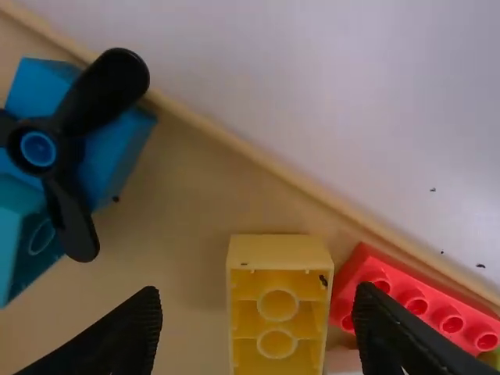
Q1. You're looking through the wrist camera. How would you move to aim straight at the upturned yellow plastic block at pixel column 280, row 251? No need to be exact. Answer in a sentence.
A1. That's 1 centimeter right and 1 centimeter up.

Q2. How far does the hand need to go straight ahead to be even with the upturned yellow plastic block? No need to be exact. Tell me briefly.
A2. About 1 centimeter along the axis.

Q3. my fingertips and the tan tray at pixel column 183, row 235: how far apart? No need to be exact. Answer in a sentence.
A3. The fingertips are 4 centimeters from the tan tray.

